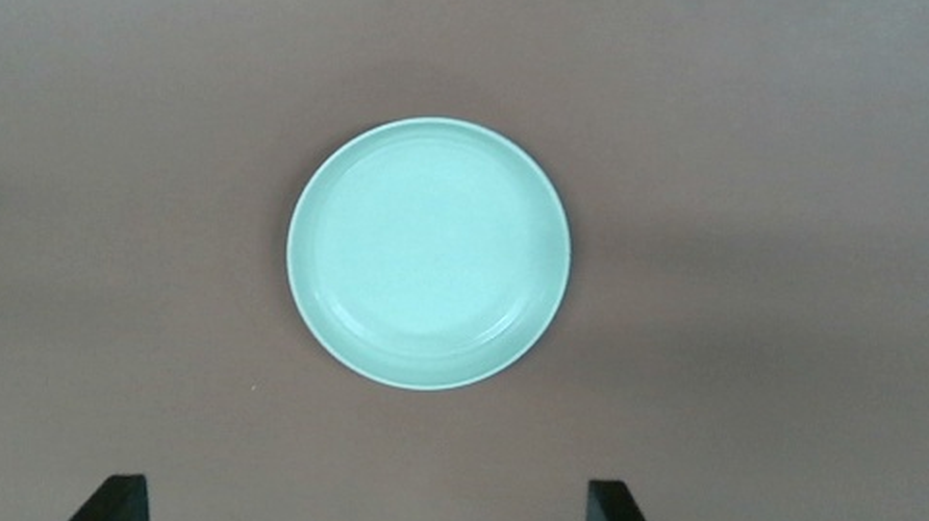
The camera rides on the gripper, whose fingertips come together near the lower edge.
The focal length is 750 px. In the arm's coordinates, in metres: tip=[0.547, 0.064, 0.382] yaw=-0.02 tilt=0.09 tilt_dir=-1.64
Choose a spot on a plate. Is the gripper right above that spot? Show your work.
Plate: at (429, 231)
Going straight down, the gripper lands at: (405, 203)
Offset right in the picture ≈ 0.017 m
Offset up in the picture ≈ -0.021 m
Picture right, in the arm's axes = (cos(yaw), sin(yaw)) = (cos(-0.02), sin(-0.02)) = (1.000, -0.020)
Picture up, in the arm's axes = (-sin(yaw), cos(yaw)) = (0.020, 1.000)
Move = offset right × picture right + offset up × picture up = 0.017 × (1.000, -0.020) + (-0.021) × (0.020, 1.000) = (0.017, -0.021) m
Goal = tip + move = (0.547, 0.064) + (0.017, -0.021) = (0.564, 0.043) m
Distance to move = √(0.017² + (-0.021)²) = 0.027 m
Lined up (within 0.02 m)? 0.027 ≥ 0.02, so no
